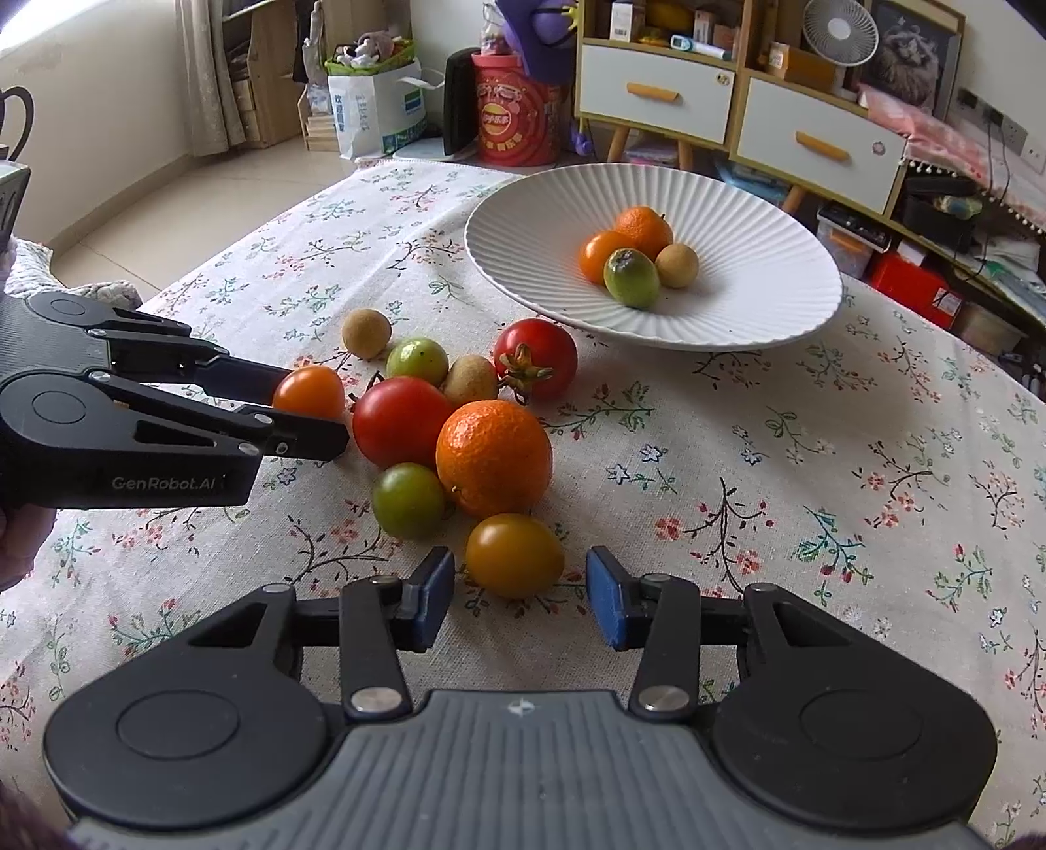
(1) What's the yellow-orange tomato at pixel x=514, y=555's width?
Solution: 1.3 inches
(2) What depth does the camera see the green tomato at pixel x=408, y=499 at?
Solution: 6.4 inches
(3) What's the depth of the yellow-orange tomato at pixel x=514, y=555 in this frame?
Solution: 5.8 inches
(4) If you measured from the camera, would the large orange or the white ribbed plate be closer?
Solution: The large orange
